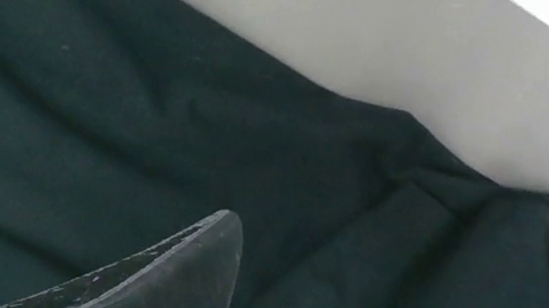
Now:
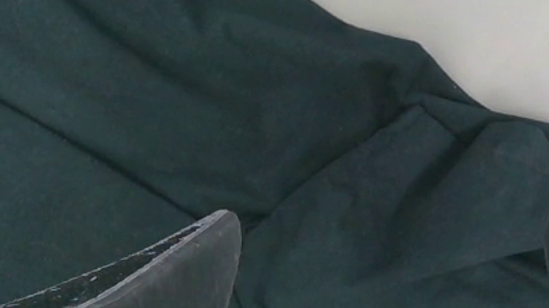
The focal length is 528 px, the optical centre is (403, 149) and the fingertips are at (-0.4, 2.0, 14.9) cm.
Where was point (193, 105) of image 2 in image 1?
[154, 193]
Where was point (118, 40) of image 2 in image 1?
[67, 123]
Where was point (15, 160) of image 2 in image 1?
out of view
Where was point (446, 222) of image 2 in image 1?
out of view
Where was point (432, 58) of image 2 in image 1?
[427, 129]
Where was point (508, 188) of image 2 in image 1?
[517, 272]
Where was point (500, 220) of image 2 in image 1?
out of view
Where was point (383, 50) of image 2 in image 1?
[371, 122]
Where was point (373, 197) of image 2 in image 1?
[362, 288]
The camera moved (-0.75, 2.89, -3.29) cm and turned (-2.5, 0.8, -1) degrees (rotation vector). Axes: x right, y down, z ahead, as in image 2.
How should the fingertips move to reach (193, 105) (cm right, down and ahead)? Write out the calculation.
Match in image 1: (154, 193)
Lens distortion: small
With the camera's turn undone = (154, 193) rotated by (2.5, -0.8, 1) degrees = (145, 166)
Parallax in y = 166 - 105 = 61 px
Pixels from centre = 166 - 149 = 17 px
Depth = (focal length × move down - pixels from centre × move ahead) / parallax = (528 × 2.89 - 17 × (-3.29)) / 61 = (1525.92 - (-55.93)) / 61 = 1581.85 / 61 = 25.9 cm
Right of the camera = (x - centre x) × depth / focal length = (193 - 403) × 25.9 / 528 = -10.3 cm
Down from the camera = (y - centre y) × depth / focal length = (105 - 149) × 25.9 / 528 = -2.2 cm
Offset = (right, down, depth) - fingertips = (-10.3, -2.2, 25.9) - (-0.4, 2.0, 14.9) = (-9.9, -4.2, 11.0) cm
Between the fingers? no
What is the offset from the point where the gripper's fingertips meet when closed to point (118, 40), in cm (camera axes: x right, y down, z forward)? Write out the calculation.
Match in image 1: (67, 123)
Lens distortion: small
With the camera's turn undone = (67, 123) rotated by (2.5, -0.8, 1) degrees = (56, 93)
Parallax in x = 56 - 118 = -62 px
Pixels from centre = 56 - 403 = -347 px
Depth = (focal length × move right - pixels from centre × move ahead) / parallax = (528 × (-0.75) - (-347) × (-3.29)) / (-62) = (-396 - 1141.63) / (-62) = -1537.63 / (-62) = 24.8 cm
Right of the camera ≈ -13.6 cm
Down from the camera ≈ -5.2 cm
Offset = (right, down, depth) - fingertips = (-13.6, -5.2, 24.8) - (-0.4, 2.0, 14.9) = (-13.2, -7.2, 9.9) cm
Between the fingers? no
